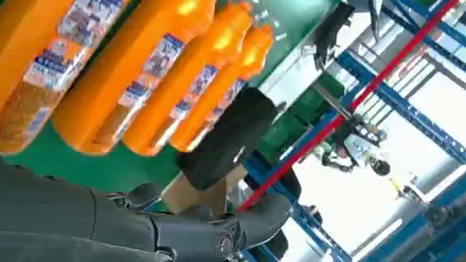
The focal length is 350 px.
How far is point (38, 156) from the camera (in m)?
0.495
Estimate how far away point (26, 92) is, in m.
0.299
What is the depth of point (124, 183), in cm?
81.4
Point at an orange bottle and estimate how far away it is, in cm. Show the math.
Position in the image: (172, 17)
Opposite edges: (119, 29), (169, 68)
Size in the image = √((169 − 119)² + (68 − 29)²) = 63 px
Physical size ≈ 7.0 cm
Depth = focal length × physical size ÷ size in the image = 350 × 7.0 ÷ 63 = 38.9 cm
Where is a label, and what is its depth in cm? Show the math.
Position in the image: (165, 55)
Opposite edges: (128, 107), (176, 39)
Size in the image = √((176 − 128)² + (107 − 39)²) = 83 px
Physical size ≈ 9.9 cm
Depth = focal length × physical size ÷ size in the image = 350 × 9.9 ÷ 83 = 41.7 cm
